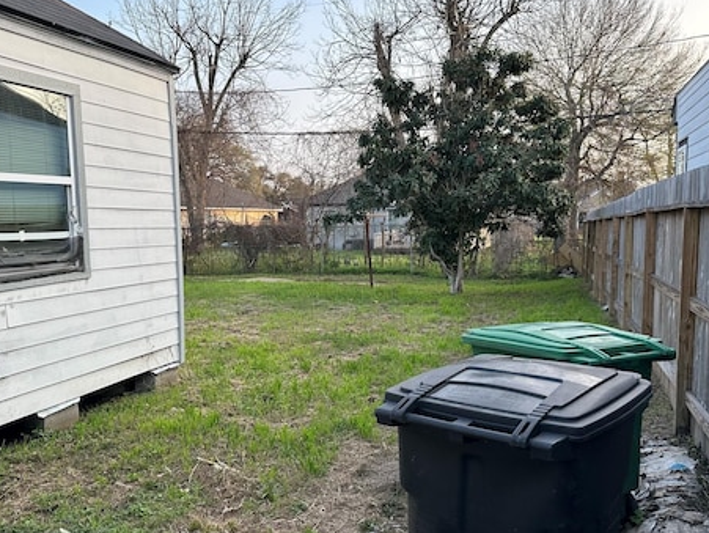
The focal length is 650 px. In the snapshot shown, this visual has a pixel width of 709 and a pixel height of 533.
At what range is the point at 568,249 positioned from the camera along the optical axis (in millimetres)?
18759

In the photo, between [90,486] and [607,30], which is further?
[607,30]

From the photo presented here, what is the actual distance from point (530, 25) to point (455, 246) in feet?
33.1

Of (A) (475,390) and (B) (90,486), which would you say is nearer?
(A) (475,390)

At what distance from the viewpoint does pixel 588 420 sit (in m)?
1.86

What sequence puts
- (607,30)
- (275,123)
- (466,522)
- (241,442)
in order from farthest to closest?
1. (275,123)
2. (607,30)
3. (241,442)
4. (466,522)

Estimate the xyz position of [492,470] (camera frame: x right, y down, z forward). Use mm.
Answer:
(417, 618, 1943)

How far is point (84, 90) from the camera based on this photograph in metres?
5.07

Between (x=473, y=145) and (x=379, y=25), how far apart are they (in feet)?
25.6

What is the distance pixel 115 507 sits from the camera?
3513 mm

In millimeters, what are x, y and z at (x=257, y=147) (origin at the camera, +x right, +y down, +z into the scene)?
(-3857, -4693, 25617)

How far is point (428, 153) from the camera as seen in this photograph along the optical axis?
43.3 ft

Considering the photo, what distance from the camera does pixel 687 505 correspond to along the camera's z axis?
322cm

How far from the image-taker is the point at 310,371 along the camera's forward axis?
660 centimetres

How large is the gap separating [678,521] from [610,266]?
24.7ft

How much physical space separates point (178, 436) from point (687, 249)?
3774 mm

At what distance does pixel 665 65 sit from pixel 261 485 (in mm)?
21273

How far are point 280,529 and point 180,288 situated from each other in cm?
346

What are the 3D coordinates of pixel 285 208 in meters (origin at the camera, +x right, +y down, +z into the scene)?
(-2.91, -2.42, 27.12)

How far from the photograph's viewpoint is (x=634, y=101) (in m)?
20.9

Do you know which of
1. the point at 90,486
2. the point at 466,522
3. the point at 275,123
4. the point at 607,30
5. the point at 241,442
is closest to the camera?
the point at 466,522

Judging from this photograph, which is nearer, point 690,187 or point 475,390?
point 475,390

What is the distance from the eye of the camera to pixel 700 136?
9846mm
